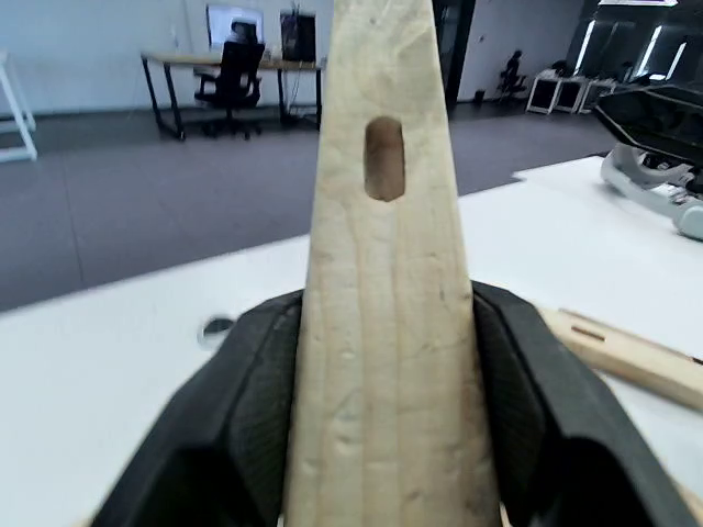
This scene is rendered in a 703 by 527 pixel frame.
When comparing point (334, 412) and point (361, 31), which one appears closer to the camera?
point (334, 412)

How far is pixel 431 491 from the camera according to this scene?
64mm

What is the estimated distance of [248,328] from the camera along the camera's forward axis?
69mm

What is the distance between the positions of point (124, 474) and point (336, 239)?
0.059 m

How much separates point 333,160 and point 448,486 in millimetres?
80

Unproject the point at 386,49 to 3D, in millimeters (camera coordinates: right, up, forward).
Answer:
(8, 71, 102)

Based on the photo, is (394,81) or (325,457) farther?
(394,81)

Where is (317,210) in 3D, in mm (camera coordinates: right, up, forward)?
(-11, 18, 86)

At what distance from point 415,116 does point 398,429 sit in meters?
0.081

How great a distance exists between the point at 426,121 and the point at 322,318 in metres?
0.063

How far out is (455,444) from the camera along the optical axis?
0.219 ft

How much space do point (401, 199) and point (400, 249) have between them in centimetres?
1.4

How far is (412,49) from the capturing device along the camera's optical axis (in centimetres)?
10.2

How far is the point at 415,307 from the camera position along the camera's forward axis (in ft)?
0.251

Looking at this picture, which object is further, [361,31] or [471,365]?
[361,31]

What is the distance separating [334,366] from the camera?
0.072 m

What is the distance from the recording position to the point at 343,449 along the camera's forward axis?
6.7cm

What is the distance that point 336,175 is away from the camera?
0.289 feet

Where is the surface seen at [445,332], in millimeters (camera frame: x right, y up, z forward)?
(19, -12, 75)

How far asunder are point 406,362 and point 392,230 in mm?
32

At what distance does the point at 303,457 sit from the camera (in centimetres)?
6.7
